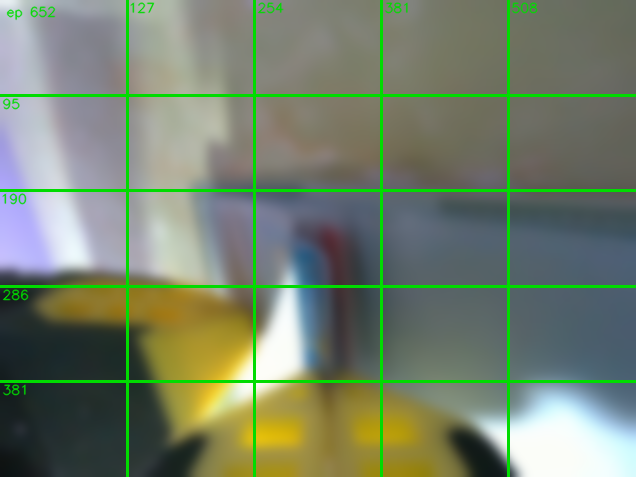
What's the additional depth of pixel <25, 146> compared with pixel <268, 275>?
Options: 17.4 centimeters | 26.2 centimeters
26.2 centimeters
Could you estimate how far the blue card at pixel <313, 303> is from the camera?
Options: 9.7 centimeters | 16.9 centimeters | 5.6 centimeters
9.7 centimeters
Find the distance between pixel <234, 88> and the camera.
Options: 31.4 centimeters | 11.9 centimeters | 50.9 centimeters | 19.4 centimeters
11.9 centimeters
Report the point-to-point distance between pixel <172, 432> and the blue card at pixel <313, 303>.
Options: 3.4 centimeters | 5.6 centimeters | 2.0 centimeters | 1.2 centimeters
5.6 centimeters
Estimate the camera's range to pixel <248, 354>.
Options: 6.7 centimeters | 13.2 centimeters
13.2 centimeters
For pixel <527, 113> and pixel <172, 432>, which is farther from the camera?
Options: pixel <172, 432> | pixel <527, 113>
pixel <172, 432>
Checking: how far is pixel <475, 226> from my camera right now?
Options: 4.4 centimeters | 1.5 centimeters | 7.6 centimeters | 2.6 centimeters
7.6 centimeters
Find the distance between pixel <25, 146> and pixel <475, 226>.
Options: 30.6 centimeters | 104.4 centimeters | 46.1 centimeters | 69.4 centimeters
46.1 centimeters
